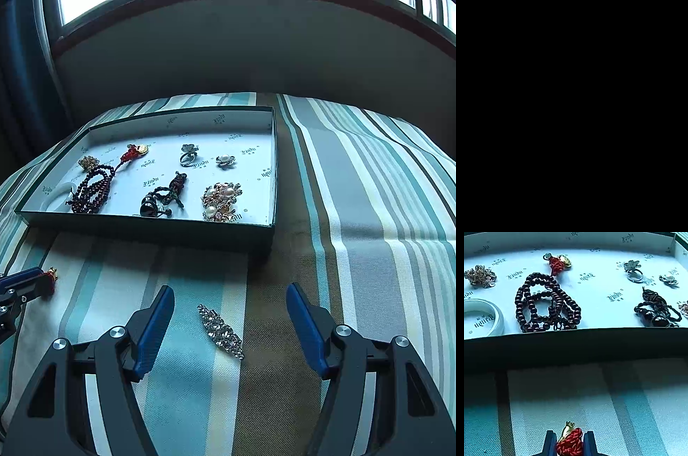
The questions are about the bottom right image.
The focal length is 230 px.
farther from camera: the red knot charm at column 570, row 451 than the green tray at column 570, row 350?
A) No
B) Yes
A
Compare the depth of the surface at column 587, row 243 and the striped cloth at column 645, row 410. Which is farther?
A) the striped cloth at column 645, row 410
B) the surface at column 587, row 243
B
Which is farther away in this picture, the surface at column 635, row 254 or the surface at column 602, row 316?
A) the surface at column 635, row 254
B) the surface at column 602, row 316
A
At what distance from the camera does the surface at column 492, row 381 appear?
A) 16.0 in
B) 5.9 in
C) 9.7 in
B
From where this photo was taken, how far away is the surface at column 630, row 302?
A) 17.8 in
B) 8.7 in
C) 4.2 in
B
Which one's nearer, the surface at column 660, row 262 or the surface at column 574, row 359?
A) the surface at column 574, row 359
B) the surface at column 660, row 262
A
